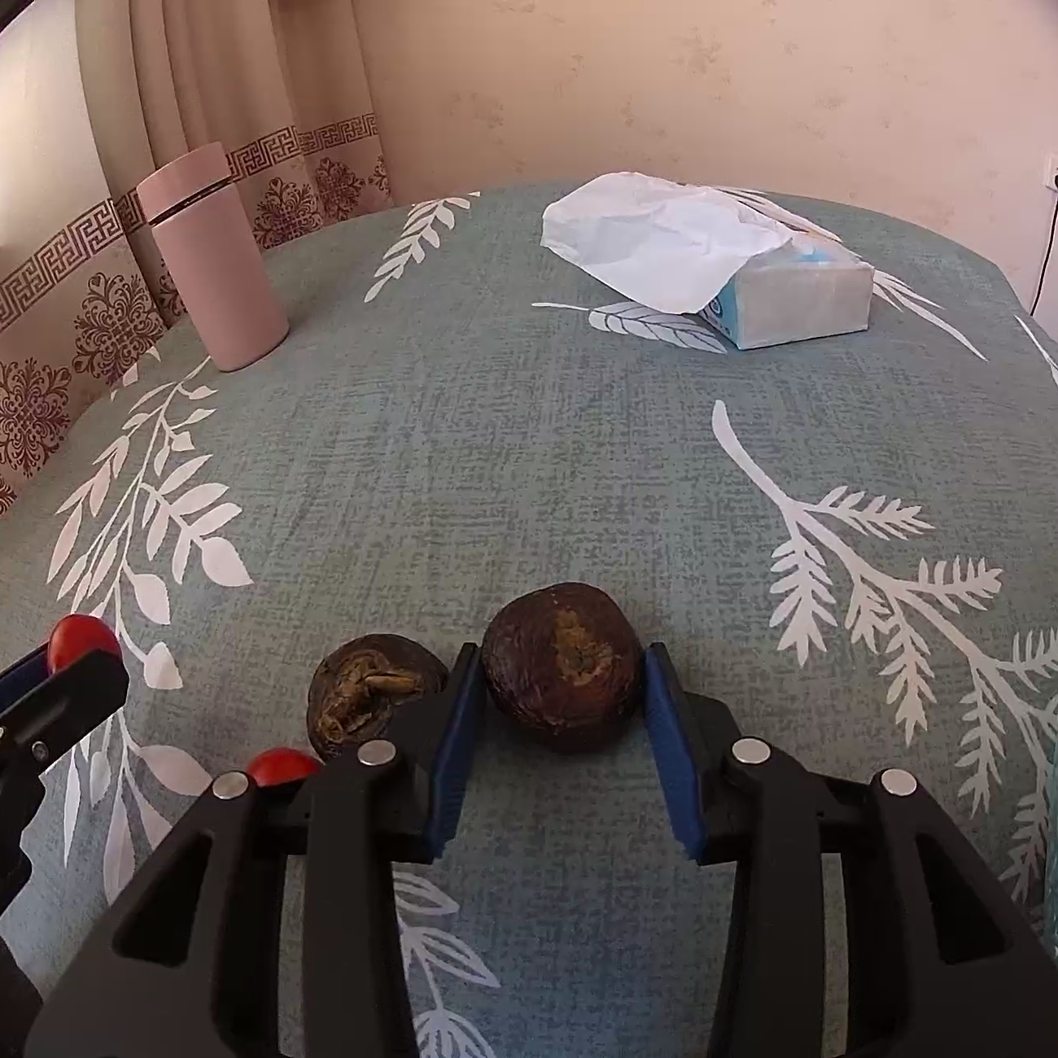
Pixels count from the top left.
The tissue pack at pixel <806, 288>, as compared with the tall pink flask at pixel <191, 203>, is found further to the right in the image.
The dark brown round fruit at pixel <562, 652> lies, in relation to the tissue pack at pixel <806, 288>, on the left side of it in the image.
toward the tall pink flask at pixel <191, 203>, the camera-relative depth direction for the dark brown round fruit at pixel <562, 652>: farther
the on-screen vertical direction for getting the tissue pack at pixel <806, 288> to the dark brown round fruit at pixel <562, 652> is down
In this shot, the vertical image direction of the tall pink flask at pixel <191, 203> with respect to the dark brown round fruit at pixel <562, 652> is up.
